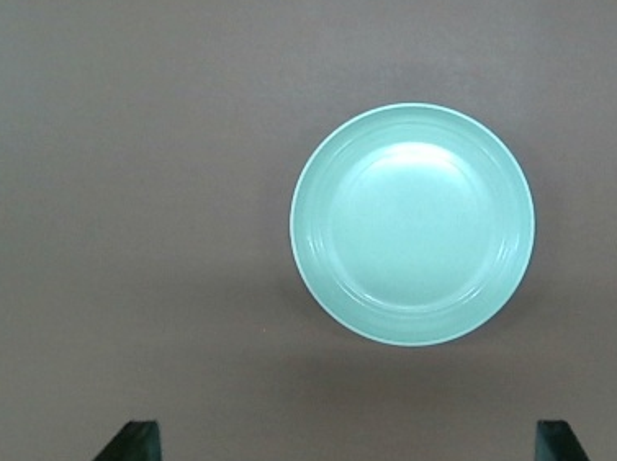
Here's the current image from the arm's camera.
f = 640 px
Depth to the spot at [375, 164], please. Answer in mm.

527 mm or so.

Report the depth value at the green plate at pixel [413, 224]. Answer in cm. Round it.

Looks like 53 cm.

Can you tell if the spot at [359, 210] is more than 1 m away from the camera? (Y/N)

N

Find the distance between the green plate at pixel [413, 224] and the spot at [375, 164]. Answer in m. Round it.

roughly 0.06 m

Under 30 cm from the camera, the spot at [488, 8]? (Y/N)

N

